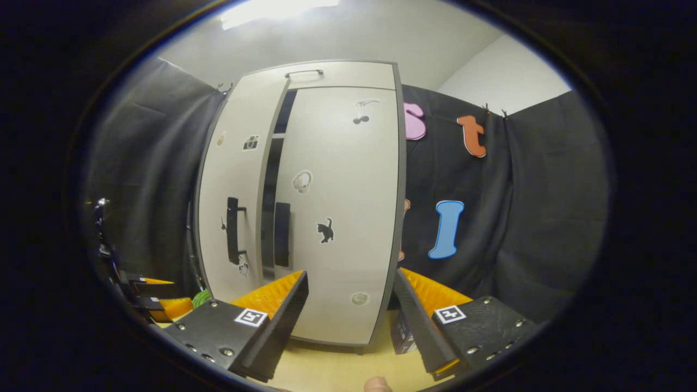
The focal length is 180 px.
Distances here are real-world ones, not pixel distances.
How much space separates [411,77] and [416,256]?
2170 millimetres

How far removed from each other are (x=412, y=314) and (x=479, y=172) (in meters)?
0.92

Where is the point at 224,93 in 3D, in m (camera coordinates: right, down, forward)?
(-0.803, -0.776, 0.701)

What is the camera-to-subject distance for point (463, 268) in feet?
2.45

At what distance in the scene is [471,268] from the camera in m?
0.74

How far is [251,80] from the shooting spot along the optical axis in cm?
39.2

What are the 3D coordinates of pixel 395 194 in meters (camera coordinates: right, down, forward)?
(0.096, -0.013, 0.361)

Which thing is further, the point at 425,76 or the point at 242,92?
the point at 425,76

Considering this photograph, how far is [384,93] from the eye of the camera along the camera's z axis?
0.37m

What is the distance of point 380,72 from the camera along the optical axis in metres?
0.38

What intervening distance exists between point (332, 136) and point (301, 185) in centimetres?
14.3

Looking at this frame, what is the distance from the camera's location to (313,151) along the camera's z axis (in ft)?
1.21

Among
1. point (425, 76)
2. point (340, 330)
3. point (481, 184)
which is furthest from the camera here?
point (425, 76)

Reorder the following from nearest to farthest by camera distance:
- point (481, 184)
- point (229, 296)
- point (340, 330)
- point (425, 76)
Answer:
1. point (229, 296)
2. point (340, 330)
3. point (481, 184)
4. point (425, 76)

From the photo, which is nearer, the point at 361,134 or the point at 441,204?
the point at 361,134

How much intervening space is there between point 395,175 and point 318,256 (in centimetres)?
26.1

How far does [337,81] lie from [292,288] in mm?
522

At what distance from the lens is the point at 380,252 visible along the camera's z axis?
36.0cm

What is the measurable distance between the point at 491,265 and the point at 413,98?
3.852ft

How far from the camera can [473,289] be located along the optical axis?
743 millimetres

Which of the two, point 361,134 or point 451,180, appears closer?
point 361,134

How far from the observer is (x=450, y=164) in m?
0.72

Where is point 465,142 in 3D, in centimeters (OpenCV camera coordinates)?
(59.6, -33.3, 71.2)
